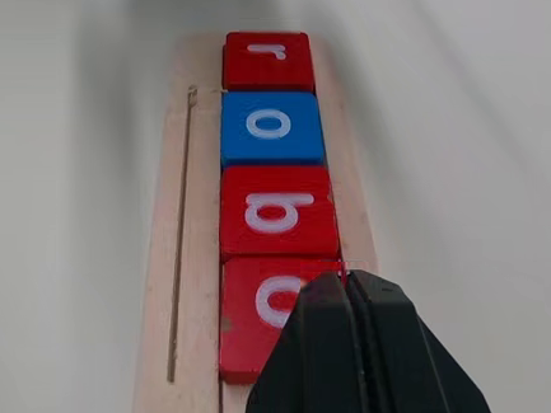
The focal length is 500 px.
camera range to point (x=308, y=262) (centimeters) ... 13.2
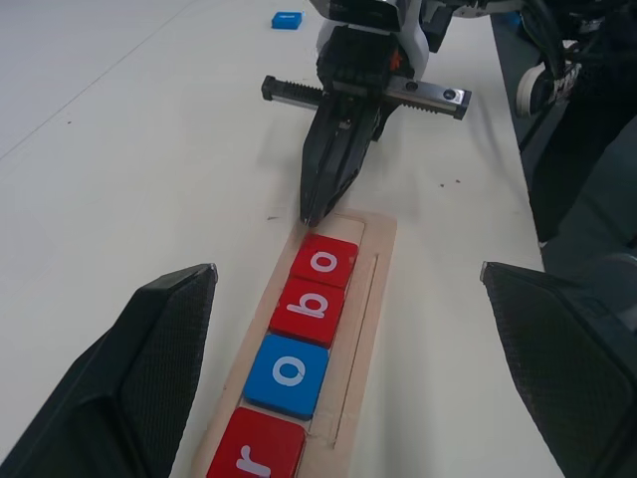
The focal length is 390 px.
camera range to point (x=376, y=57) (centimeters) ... 19.3
